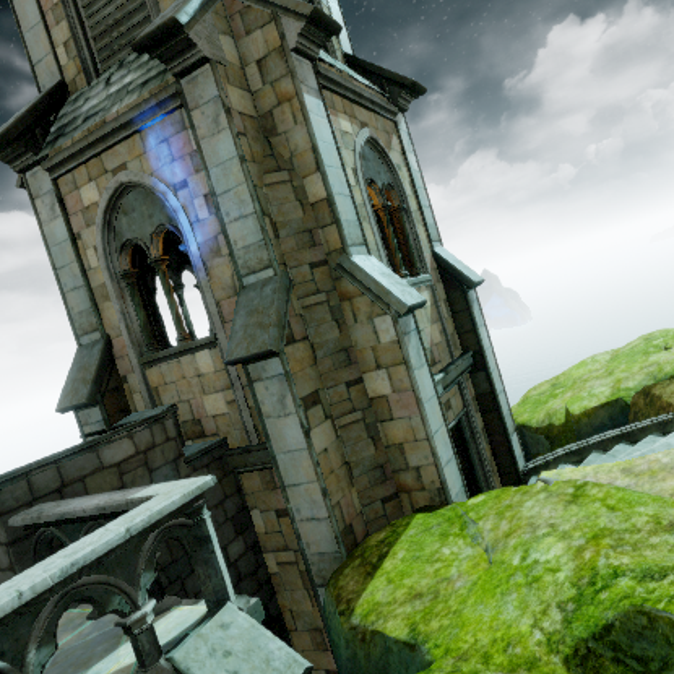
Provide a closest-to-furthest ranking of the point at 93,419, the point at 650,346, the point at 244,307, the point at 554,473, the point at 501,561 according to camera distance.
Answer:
1. the point at 501,561
2. the point at 554,473
3. the point at 244,307
4. the point at 93,419
5. the point at 650,346

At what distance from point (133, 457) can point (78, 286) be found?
4.16m

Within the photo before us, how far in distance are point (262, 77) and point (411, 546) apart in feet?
24.8

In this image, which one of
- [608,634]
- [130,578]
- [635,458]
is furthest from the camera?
[635,458]

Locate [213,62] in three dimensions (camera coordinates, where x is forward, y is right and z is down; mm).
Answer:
(8080, -1825, -4186)

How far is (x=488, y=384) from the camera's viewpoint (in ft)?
38.9

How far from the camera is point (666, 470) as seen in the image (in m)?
5.34

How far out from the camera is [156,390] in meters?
10.1

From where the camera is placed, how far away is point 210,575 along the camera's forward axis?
17.0 feet

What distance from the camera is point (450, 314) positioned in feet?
39.2

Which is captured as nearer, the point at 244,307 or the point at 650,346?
the point at 244,307

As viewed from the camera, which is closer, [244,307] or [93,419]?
[244,307]

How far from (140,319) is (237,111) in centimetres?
417

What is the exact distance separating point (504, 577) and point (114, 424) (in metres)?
7.56

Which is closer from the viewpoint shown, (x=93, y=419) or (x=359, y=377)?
(x=359, y=377)

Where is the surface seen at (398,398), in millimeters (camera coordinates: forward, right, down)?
(8440, 1046, 996)

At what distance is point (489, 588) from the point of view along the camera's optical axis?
5178 millimetres

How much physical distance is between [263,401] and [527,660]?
5053 mm

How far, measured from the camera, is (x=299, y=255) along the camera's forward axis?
8.53 meters

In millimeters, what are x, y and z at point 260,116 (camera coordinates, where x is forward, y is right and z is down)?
(8753, -1216, -3681)

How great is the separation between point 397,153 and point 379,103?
1152mm

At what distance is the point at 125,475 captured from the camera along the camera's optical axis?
25.5ft

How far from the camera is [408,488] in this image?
866 centimetres
